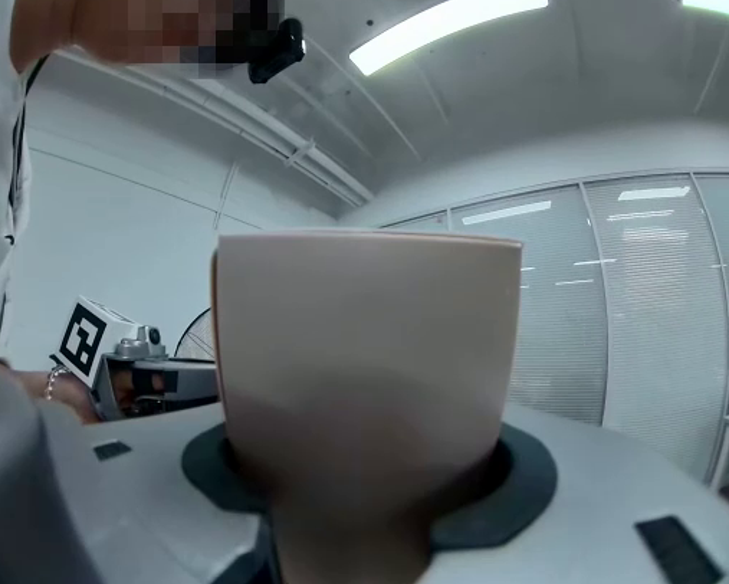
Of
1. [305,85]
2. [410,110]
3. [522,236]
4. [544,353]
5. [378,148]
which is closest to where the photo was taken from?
[544,353]

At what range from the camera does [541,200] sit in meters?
1.335

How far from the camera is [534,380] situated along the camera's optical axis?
1.231 m

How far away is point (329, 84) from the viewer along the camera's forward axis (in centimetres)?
162.0

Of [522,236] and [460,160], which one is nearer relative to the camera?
[522,236]

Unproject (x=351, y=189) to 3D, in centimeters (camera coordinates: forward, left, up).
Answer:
(228.2, 14.5, 115.5)

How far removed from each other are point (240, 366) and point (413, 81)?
2730mm

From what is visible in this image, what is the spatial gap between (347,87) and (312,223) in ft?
5.262

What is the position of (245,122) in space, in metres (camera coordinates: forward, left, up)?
(1.280, 0.931, 1.301)

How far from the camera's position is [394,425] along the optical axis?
60mm

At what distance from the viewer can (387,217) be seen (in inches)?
87.26

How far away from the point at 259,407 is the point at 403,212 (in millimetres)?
2258

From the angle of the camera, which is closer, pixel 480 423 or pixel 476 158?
pixel 480 423

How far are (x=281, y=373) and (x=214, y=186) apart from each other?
2148 mm

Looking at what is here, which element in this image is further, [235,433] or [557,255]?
[557,255]

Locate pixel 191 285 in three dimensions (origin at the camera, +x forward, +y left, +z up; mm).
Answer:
(1372, 1287, 33)

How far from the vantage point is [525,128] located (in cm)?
142.2

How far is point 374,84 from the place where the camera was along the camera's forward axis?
66.78 inches

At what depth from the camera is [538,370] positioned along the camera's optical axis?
1227 mm

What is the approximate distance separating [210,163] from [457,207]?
2.242m

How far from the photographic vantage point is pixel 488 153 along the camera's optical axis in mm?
1637

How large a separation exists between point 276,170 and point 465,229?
6.525ft

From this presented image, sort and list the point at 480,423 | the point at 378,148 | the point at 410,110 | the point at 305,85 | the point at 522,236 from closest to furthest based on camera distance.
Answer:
the point at 480,423
the point at 522,236
the point at 305,85
the point at 410,110
the point at 378,148
